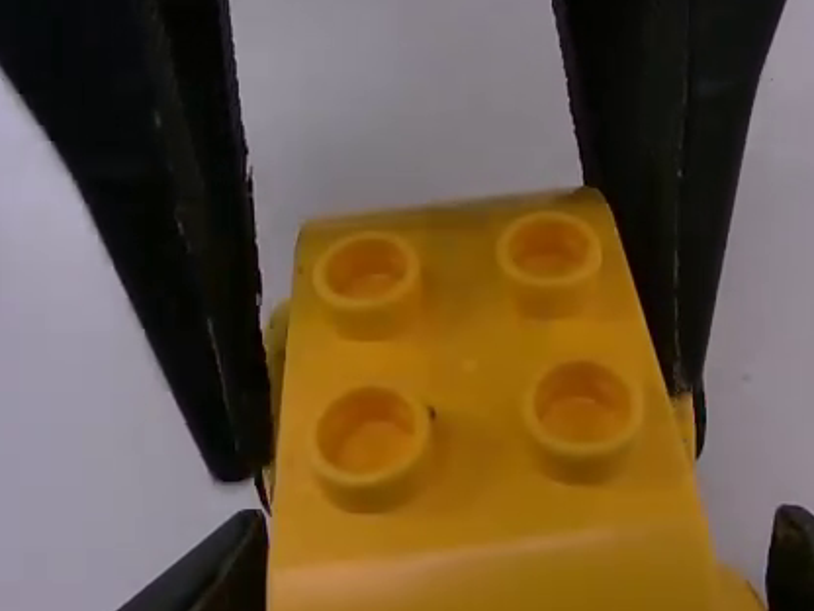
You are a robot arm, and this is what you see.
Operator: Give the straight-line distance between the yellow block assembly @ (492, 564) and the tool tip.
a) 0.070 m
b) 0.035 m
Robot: b)
